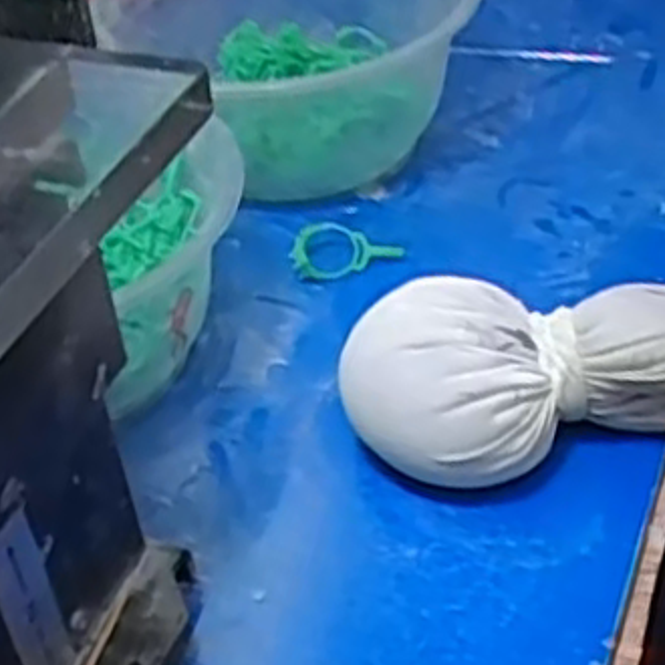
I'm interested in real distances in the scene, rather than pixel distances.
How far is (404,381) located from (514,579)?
5.7 centimetres

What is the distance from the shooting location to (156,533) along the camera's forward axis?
327 mm

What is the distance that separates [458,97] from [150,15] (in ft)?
0.397

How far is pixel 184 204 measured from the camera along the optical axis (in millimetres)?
359

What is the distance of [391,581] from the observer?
30.5 centimetres

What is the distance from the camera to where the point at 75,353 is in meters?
0.245

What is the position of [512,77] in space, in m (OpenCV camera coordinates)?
(0.071, -0.100, 0.494)

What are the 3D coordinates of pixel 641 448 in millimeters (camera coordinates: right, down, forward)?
(85, 32, 335)

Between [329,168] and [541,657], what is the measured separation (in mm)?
202

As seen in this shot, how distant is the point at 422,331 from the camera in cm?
32.4

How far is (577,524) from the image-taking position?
12.40 inches

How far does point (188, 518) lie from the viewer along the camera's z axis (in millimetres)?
328

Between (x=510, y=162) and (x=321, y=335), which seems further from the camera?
(x=510, y=162)

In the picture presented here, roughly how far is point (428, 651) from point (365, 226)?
183mm

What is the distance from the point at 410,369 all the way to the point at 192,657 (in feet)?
0.297

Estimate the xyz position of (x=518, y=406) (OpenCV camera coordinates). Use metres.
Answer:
(0.047, 0.019, 0.311)

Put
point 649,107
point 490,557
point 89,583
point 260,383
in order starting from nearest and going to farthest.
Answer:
point 89,583 → point 490,557 → point 260,383 → point 649,107

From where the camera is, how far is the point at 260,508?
0.330m

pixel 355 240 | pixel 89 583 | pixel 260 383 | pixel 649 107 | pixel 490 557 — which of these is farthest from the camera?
pixel 649 107

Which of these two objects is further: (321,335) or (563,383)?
(321,335)

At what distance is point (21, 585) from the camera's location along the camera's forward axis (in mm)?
248

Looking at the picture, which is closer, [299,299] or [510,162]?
[299,299]

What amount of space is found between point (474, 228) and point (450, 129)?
0.214 ft
